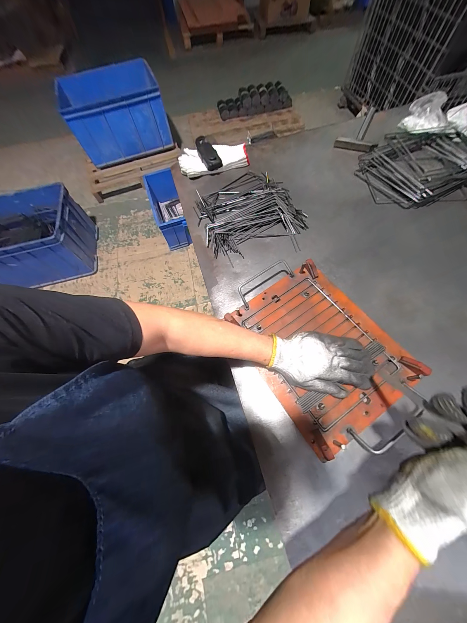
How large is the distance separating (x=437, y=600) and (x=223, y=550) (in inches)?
33.04

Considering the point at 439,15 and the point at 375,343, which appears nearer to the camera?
the point at 375,343

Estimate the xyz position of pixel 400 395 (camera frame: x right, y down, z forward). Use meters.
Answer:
(0.287, 0.144, 0.354)

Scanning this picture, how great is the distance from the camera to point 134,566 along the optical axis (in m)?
0.176

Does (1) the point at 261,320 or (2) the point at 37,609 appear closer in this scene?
(2) the point at 37,609

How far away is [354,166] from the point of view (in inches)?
23.95

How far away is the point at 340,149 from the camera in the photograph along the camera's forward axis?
638mm

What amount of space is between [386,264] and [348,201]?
21.7 centimetres

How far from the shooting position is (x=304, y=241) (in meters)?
0.520

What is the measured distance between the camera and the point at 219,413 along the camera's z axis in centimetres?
51.6

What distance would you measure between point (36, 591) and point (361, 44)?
302.7 cm

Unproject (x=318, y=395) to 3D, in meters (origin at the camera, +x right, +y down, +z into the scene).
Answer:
(0.152, 0.152, 0.370)

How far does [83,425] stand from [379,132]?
43.61 inches

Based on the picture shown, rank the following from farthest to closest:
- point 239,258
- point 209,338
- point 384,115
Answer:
point 384,115, point 239,258, point 209,338

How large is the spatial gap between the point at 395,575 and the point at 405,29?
2628 mm

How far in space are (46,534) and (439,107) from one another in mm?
1255

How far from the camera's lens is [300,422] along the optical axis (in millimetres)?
359

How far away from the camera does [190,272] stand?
4.534 ft

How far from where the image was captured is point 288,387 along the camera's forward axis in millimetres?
381

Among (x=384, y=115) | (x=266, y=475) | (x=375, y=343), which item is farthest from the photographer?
(x=384, y=115)

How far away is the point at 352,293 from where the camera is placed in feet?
1.472

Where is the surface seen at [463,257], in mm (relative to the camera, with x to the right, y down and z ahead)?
(529, -123, 472)
